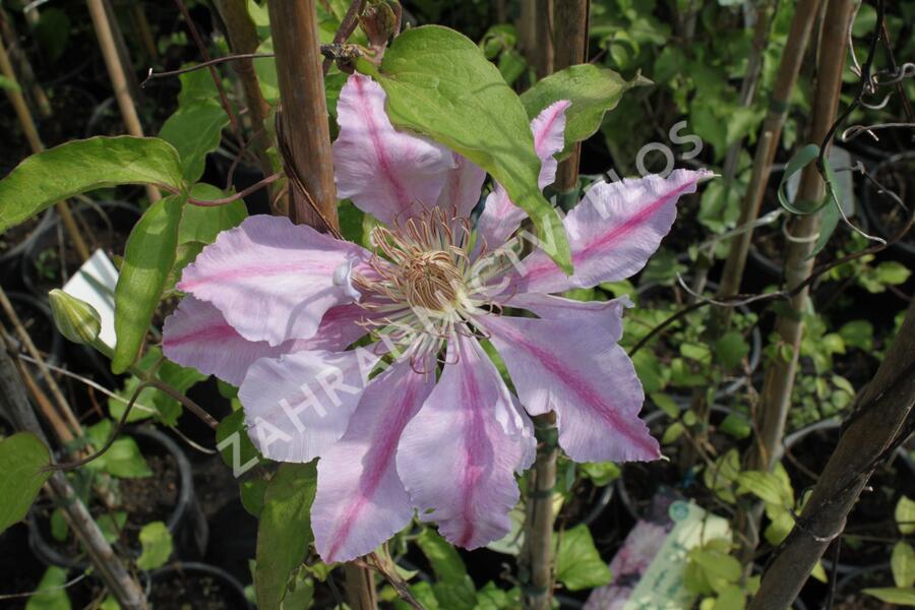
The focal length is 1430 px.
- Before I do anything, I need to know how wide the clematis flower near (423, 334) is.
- 16.2cm
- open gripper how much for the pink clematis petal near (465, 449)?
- 3.8cm
